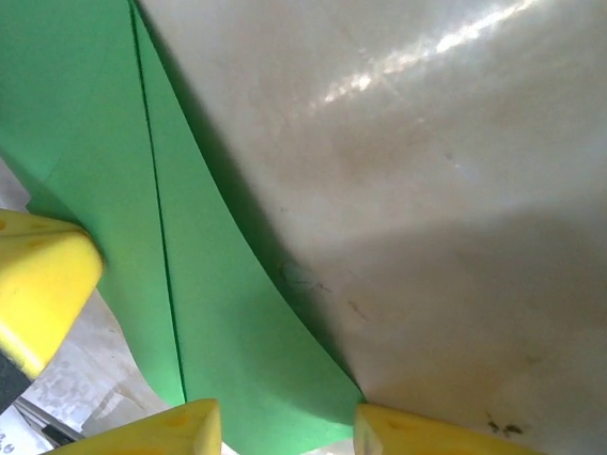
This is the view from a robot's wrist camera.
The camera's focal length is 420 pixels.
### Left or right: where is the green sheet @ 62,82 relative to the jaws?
The answer is left.

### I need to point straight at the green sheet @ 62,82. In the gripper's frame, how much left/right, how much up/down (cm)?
Move 5.2cm left and 6.8cm up.

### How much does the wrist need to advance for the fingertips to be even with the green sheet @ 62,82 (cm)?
3.5cm more.

